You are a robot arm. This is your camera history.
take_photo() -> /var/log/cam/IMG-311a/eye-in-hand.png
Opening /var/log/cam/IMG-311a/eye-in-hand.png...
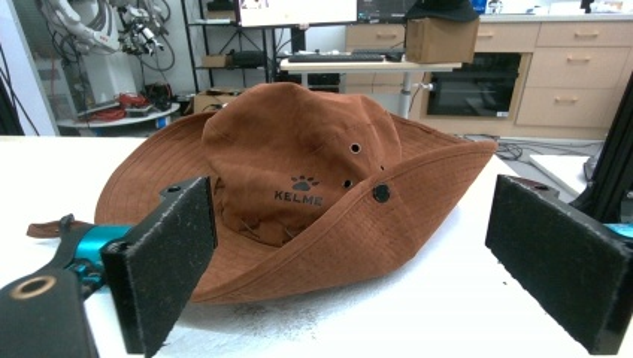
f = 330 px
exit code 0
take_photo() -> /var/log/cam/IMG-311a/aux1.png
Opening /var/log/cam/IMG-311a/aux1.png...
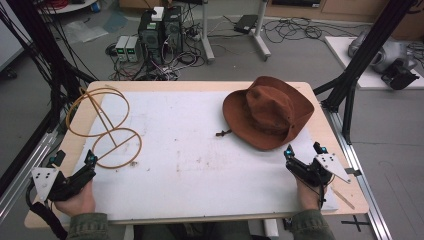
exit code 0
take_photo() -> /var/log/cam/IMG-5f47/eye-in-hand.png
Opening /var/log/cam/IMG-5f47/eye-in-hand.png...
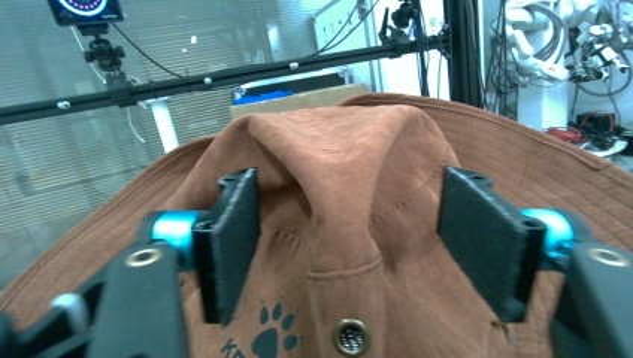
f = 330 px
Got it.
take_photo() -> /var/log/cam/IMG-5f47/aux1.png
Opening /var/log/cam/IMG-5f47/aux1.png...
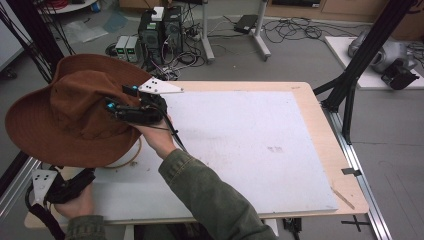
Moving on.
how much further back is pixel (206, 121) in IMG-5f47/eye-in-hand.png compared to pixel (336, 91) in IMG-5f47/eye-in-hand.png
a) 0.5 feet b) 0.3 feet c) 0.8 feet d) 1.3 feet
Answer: d) 1.3 feet
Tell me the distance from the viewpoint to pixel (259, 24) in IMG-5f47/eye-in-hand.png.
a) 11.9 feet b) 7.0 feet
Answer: b) 7.0 feet
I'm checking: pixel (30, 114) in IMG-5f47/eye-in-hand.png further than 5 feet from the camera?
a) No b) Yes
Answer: a) No
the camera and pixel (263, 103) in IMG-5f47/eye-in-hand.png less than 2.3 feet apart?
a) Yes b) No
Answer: b) No
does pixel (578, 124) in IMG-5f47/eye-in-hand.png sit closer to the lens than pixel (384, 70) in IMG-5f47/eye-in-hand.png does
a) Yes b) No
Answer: b) No
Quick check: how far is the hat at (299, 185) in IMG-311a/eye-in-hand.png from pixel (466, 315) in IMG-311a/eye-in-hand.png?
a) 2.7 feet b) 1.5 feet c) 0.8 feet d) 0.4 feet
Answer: d) 0.4 feet
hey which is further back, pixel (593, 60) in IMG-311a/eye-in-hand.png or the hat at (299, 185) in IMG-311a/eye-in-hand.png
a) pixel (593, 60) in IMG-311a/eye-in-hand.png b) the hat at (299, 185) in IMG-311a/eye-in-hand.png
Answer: a) pixel (593, 60) in IMG-311a/eye-in-hand.png
